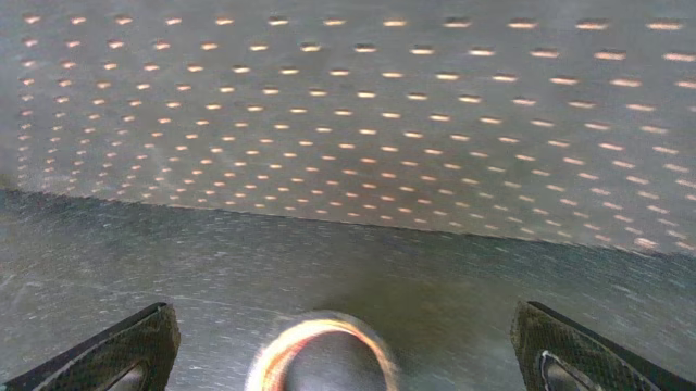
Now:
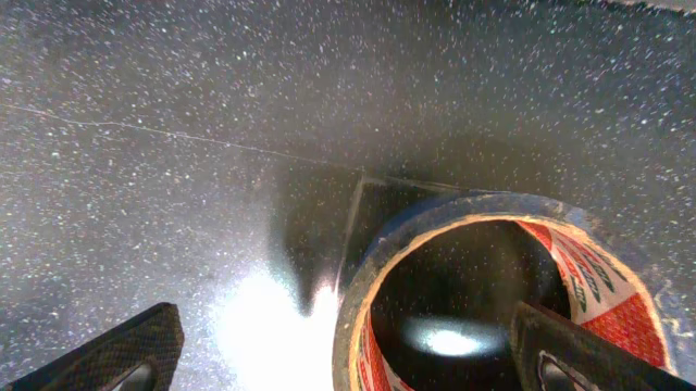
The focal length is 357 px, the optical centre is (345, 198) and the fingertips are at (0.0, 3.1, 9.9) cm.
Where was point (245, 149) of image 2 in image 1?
[214, 303]
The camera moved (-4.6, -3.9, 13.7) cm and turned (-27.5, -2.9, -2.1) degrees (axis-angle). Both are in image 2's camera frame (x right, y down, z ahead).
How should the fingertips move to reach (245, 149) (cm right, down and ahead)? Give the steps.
Match in image 1: (214, 303)
Lens distortion: small, but there's too little parallax to triangulate reliably
Depth ≈ 15.3 cm
Right of the camera = (x - centre x) × depth / focal length = (245 - 345) × 15.3 / 357 = -4.3 cm
Down from the camera = (y - centre y) × depth / focal length = (149 - 198) × 15.3 / 357 = -2.1 cm
Offset = (right, down, depth) - fingertips = (-4.3, -2.1, 15.3) - (0.0, 3.1, 9.9) = (-4.3, -5.2, 5.4) cm
Would closing now pinch that exact spot? no
